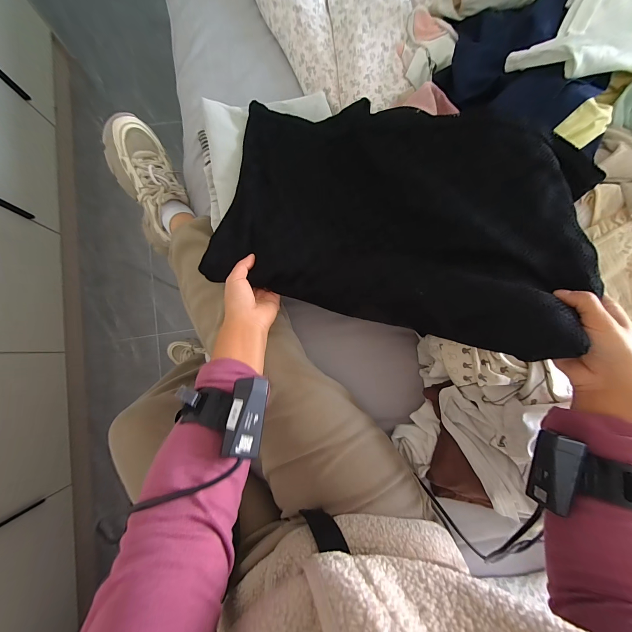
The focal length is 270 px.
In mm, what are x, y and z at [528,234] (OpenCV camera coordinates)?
(238, -91, 306)

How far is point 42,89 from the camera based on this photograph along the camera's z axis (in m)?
0.861

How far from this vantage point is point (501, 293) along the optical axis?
0.284 m

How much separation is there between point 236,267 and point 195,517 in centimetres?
26.7

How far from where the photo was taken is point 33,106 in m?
0.826

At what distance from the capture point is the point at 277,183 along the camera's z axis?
16.58 inches

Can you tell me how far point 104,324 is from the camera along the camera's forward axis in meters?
0.925

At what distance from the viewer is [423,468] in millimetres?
436

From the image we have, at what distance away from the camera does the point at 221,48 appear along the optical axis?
518 millimetres

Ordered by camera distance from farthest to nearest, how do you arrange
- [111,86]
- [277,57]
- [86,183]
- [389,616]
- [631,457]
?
1. [111,86]
2. [86,183]
3. [277,57]
4. [631,457]
5. [389,616]

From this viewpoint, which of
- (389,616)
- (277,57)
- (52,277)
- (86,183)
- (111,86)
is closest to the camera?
(389,616)

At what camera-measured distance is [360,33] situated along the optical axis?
1.547 ft

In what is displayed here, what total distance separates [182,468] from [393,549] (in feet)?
0.835

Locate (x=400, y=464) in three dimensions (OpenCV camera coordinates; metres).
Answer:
(0.125, 0.219, 0.404)

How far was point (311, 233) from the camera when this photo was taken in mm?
392

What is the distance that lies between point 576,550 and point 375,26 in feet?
2.499

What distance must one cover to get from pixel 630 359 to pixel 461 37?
21.85 inches

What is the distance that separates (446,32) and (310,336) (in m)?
0.573

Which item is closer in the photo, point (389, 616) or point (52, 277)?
point (389, 616)

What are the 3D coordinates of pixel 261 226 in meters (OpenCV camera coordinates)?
(-0.078, -0.130, 0.396)

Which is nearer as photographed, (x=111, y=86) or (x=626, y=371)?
(x=626, y=371)

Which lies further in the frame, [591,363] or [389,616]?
[591,363]

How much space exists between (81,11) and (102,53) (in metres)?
0.109
